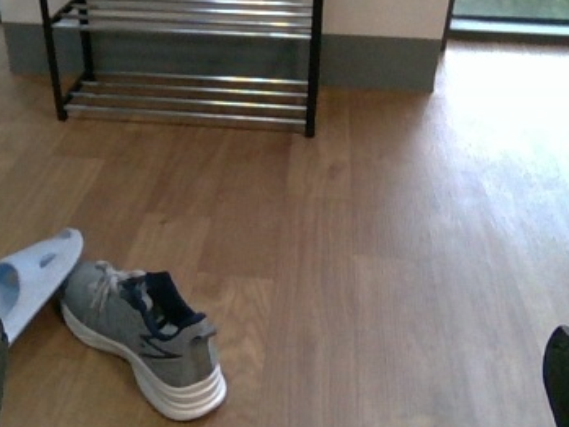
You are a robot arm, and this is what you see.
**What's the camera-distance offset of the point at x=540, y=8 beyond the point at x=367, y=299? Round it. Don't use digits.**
Ninety-three centimetres

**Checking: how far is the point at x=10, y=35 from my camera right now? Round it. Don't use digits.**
One hundred forty-four centimetres

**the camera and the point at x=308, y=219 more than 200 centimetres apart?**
No

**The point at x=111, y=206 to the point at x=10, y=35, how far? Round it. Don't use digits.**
Sixty-six centimetres

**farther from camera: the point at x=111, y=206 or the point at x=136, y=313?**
The point at x=111, y=206

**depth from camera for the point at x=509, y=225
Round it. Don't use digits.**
One hundred five centimetres

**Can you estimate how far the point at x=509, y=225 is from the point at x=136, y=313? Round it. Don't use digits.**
Sixty-two centimetres

